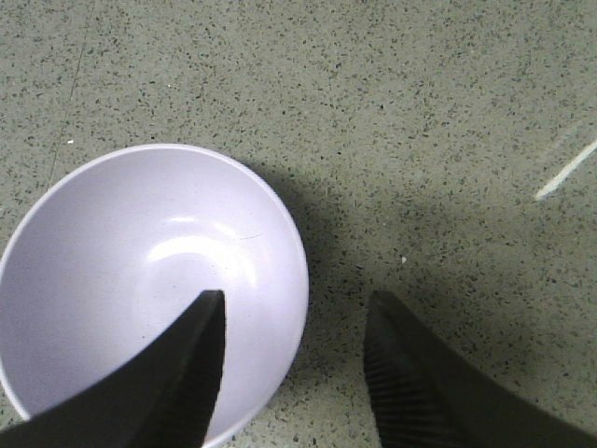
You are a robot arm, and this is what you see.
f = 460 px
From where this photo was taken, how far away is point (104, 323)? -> 23.0 cm
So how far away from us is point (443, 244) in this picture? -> 25.6 cm
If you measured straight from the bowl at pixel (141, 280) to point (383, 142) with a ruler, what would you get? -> 15.8 cm
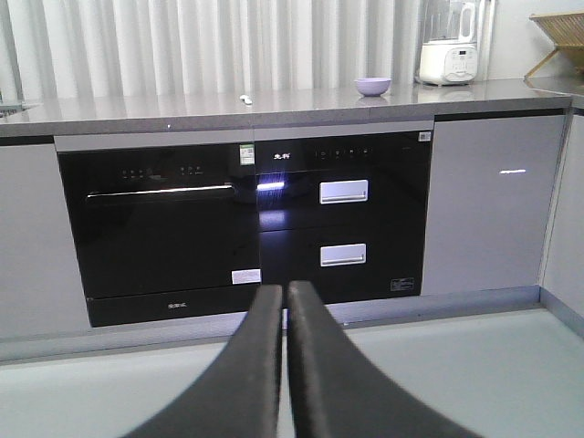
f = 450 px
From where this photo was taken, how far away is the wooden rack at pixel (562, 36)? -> 190.7 cm
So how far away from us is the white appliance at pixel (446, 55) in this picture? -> 180.6 cm
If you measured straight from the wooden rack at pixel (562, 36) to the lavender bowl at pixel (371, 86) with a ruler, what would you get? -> 95.8 cm
